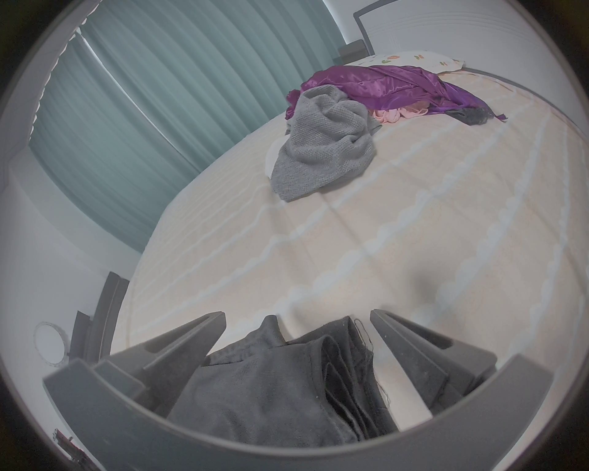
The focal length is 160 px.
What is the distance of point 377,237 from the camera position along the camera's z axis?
144 mm

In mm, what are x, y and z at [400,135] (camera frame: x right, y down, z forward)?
(181, -170, 211)

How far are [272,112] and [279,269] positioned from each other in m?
1.414

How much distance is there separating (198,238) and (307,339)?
1.169 ft

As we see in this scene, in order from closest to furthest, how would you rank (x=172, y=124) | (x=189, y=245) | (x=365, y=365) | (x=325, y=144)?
(x=365, y=365) < (x=325, y=144) < (x=189, y=245) < (x=172, y=124)

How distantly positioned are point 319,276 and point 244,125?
1.429m

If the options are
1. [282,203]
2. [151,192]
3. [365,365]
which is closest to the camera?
[365,365]

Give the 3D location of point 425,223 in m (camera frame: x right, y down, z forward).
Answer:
(0.125, -0.012, 0.125)

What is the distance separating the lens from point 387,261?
12.7cm

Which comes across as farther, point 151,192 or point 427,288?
point 151,192

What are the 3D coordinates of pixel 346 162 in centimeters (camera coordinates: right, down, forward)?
(6.5, -9.1, 18.3)

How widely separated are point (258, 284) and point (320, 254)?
0.273 ft

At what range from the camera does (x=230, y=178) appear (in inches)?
19.47

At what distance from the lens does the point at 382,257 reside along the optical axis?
0.132m

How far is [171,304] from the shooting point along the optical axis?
0.264 m

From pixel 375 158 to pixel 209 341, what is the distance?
0.911ft

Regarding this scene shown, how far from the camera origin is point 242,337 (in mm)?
154

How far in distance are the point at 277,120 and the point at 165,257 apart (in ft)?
2.768

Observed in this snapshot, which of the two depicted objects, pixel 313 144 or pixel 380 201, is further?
pixel 313 144

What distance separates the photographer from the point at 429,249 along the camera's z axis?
0.112 meters

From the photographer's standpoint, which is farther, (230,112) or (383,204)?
(230,112)

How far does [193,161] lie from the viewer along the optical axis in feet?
3.946

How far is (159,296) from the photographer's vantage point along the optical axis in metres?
0.318
